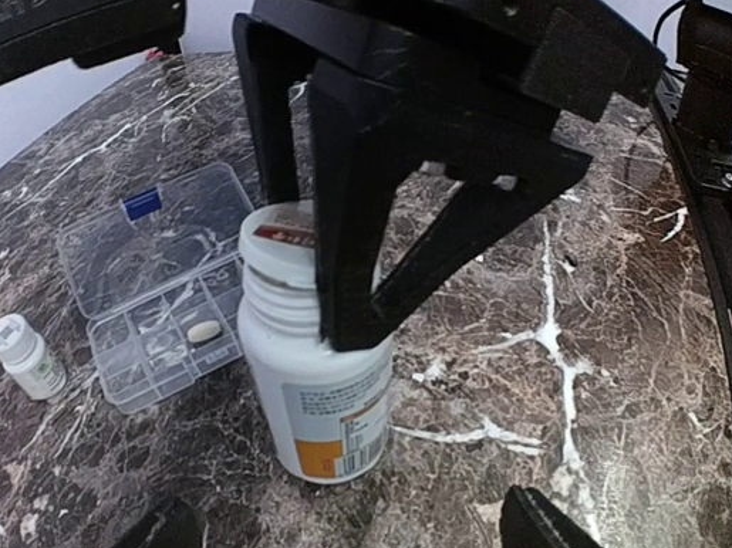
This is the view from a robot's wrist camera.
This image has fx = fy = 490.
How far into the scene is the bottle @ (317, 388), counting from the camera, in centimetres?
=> About 14.0 cm.
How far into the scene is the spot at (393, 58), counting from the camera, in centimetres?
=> About 6.8 cm.
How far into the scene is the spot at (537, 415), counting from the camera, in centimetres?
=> About 21.9 cm.
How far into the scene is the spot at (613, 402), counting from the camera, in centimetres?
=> About 21.8 cm.
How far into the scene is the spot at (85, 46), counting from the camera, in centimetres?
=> About 6.3 cm.
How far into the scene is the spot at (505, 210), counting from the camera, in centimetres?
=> About 10.9 cm.
